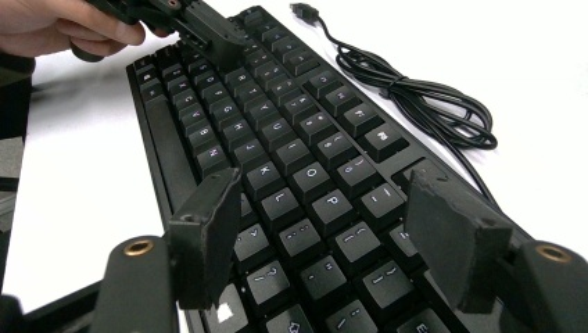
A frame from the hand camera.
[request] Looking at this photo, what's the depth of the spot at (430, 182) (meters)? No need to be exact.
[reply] around 0.08 meters
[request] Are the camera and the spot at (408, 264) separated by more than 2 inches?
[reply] yes
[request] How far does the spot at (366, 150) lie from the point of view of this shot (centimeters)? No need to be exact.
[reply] around 15 centimeters
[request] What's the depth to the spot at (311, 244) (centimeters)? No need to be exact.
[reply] around 12 centimeters
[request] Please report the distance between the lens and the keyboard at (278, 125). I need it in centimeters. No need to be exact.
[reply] around 17 centimeters
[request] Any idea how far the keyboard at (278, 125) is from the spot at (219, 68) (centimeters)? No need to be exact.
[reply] around 8 centimeters
